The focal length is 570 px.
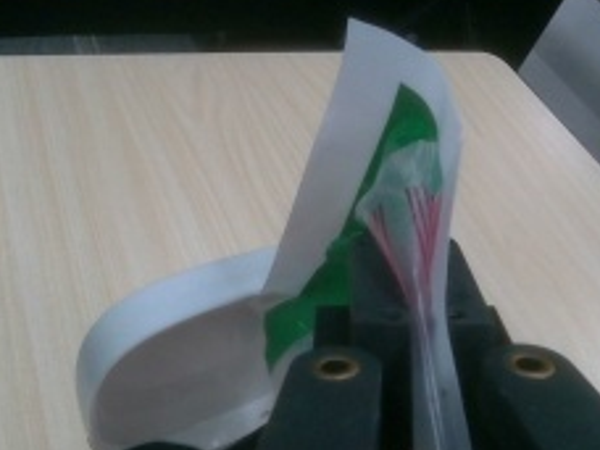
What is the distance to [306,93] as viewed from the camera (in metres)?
0.470

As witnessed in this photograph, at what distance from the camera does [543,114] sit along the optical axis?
538 millimetres

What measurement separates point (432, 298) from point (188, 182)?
315 millimetres

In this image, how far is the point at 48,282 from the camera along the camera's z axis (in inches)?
12.38

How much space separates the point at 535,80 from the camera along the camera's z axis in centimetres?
177.2

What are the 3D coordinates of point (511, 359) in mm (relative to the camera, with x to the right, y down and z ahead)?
(26, 17, 68)

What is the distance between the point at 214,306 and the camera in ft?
0.395

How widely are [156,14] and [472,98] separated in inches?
17.11

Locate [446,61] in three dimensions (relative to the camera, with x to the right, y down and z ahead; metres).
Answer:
(0.144, -0.160, 0.554)

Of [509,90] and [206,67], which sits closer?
[206,67]

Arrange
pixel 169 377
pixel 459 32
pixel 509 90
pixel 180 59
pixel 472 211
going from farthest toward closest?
pixel 459 32 > pixel 509 90 > pixel 180 59 > pixel 472 211 > pixel 169 377

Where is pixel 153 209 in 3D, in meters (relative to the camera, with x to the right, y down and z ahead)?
(-0.089, -0.010, 0.362)

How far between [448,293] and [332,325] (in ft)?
0.060

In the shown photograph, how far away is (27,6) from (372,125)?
2.282 ft

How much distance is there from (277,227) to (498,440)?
0.315 meters

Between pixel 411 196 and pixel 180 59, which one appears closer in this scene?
pixel 411 196

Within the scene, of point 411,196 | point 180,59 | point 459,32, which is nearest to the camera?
point 411,196

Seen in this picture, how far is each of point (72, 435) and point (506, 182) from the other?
1.173 feet

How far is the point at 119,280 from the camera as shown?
0.325 metres

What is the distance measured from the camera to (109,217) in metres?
0.350

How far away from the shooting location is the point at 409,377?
7.7cm

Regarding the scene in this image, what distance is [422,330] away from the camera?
7.9 cm

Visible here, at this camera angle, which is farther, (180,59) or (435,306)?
(180,59)
